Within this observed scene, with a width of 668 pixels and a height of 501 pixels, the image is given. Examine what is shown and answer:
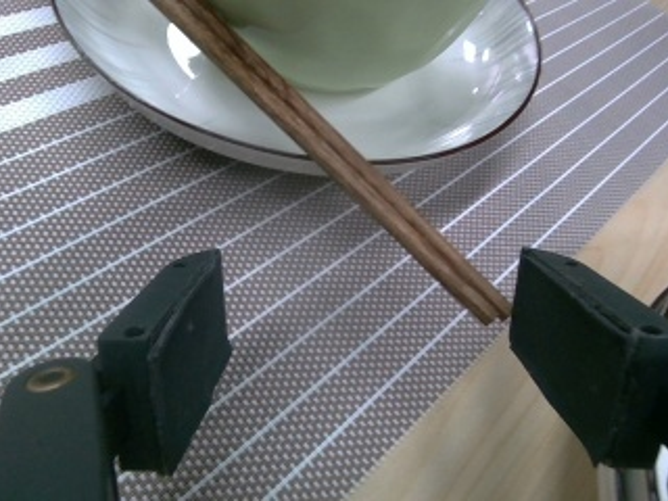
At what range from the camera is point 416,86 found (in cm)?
18.8

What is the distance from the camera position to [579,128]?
0.695 feet

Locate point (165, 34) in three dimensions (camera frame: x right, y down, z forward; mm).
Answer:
(-69, -88, 183)

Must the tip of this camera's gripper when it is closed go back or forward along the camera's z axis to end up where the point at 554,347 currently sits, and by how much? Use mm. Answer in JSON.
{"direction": "back", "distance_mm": 29}

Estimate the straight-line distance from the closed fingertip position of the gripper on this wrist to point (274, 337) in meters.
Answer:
0.034

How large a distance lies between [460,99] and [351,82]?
5.1 cm

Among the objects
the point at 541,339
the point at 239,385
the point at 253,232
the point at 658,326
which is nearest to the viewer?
the point at 658,326

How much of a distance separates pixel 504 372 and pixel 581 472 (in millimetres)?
33

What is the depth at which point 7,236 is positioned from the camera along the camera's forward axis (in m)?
0.128

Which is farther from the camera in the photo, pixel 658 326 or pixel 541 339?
pixel 541 339

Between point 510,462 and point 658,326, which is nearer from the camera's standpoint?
point 658,326

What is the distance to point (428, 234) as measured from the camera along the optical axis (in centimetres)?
11.2

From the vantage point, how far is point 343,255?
14.9 centimetres

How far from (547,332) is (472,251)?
7.6 centimetres

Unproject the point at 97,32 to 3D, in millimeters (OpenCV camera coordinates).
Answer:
(-80, -73, 150)

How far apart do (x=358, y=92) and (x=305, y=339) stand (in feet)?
0.329

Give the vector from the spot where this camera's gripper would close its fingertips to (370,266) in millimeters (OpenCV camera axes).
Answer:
(4, -2, 35)

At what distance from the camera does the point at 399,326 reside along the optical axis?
14.0cm

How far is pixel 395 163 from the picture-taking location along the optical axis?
0.131 metres

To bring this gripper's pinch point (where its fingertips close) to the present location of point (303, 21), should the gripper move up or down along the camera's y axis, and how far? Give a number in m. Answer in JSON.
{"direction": "up", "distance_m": 0.072}

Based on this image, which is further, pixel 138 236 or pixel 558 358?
pixel 138 236

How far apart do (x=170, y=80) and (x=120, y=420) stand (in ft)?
0.461

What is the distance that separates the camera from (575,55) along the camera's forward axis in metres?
0.244

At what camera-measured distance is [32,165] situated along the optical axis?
0.141 metres

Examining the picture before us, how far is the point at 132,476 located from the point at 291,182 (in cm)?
10.2

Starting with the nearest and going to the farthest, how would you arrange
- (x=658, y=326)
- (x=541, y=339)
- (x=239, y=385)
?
(x=658, y=326) → (x=541, y=339) → (x=239, y=385)

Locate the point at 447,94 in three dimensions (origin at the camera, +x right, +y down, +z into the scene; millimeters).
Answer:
(46, -64, 185)
